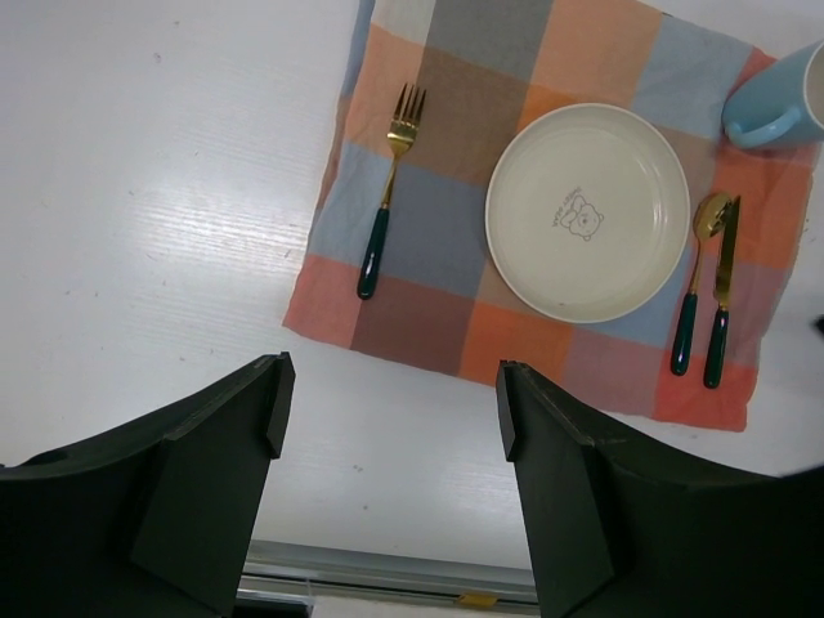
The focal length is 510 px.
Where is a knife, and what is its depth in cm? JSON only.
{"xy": [713, 367], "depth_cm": 51.1}
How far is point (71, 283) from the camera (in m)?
0.431
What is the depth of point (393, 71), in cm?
44.1
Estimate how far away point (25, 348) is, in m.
0.431
